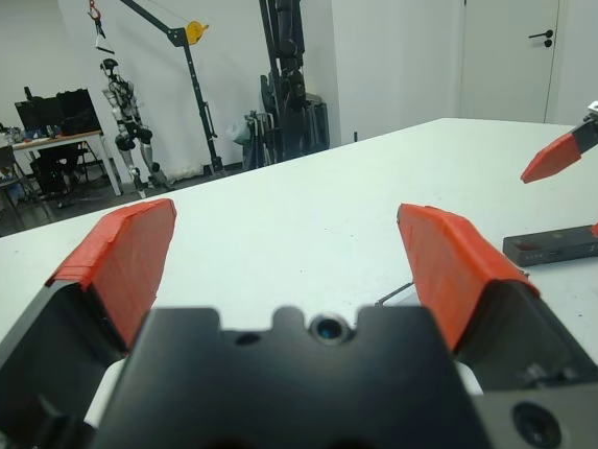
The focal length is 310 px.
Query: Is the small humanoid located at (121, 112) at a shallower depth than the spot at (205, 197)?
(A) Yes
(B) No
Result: (B) No
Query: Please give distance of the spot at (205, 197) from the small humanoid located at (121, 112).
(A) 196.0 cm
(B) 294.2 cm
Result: (A) 196.0 cm
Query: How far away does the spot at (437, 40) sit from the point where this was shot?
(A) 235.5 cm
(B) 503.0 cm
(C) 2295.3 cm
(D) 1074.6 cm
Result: (A) 235.5 cm
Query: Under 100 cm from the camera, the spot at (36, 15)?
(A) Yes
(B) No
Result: (B) No
